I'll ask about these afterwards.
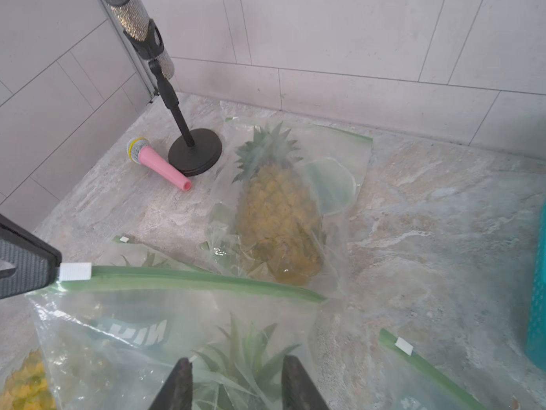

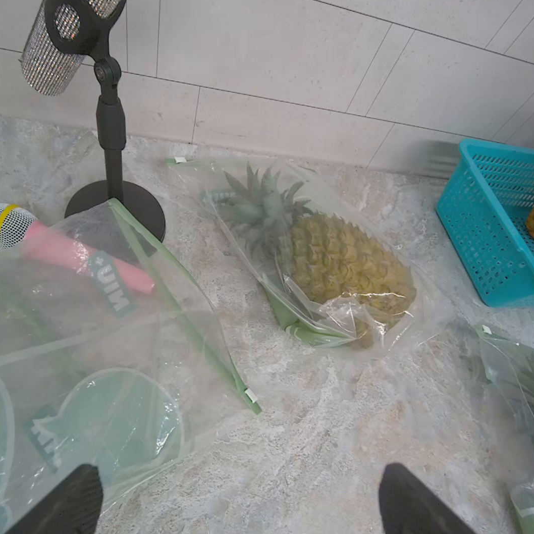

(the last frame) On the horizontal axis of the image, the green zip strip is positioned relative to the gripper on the left.
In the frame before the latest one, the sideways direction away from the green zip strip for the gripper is left.
